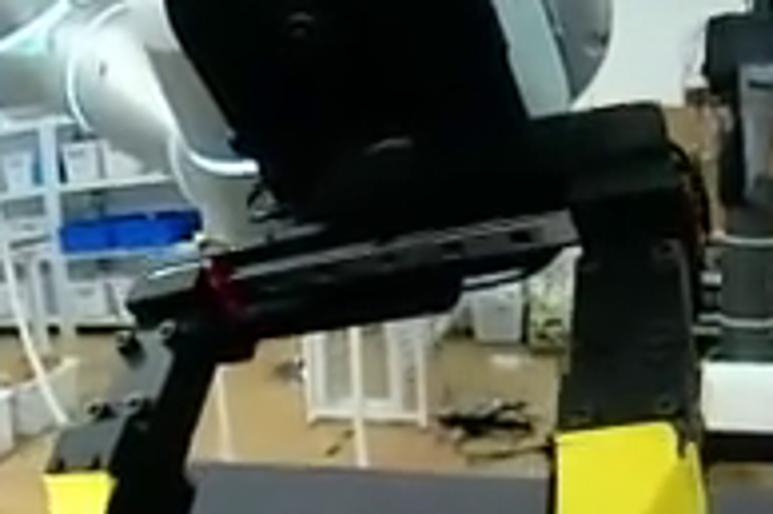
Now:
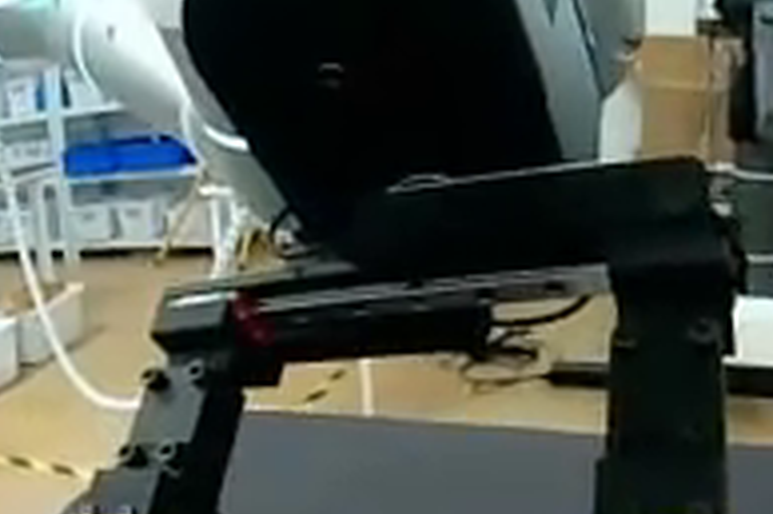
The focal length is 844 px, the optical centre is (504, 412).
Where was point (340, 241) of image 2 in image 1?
[310, 202]
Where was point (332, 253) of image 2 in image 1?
[302, 215]
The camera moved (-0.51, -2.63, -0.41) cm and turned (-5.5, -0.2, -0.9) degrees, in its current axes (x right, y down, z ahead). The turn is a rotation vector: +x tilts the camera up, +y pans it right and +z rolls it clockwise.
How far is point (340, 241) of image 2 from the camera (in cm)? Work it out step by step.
In image 1: (310, 202)
Lens distortion: too large to triangulate
Depth by eye ≈ 18.3 cm
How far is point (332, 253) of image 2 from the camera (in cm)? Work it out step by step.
In image 1: (302, 215)
Lens distortion: too large to triangulate
Depth by eye ≈ 18.6 cm
